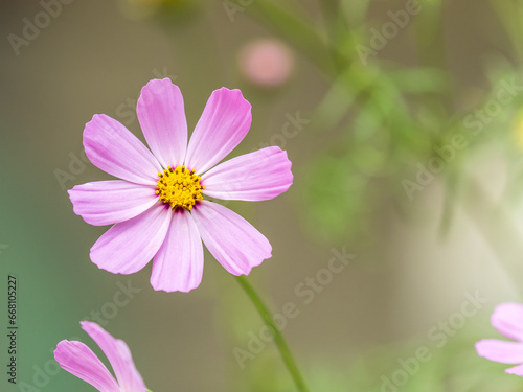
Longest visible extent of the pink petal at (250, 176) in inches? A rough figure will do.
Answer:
1 in
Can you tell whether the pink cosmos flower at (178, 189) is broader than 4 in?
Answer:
No
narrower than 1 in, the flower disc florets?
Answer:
Yes
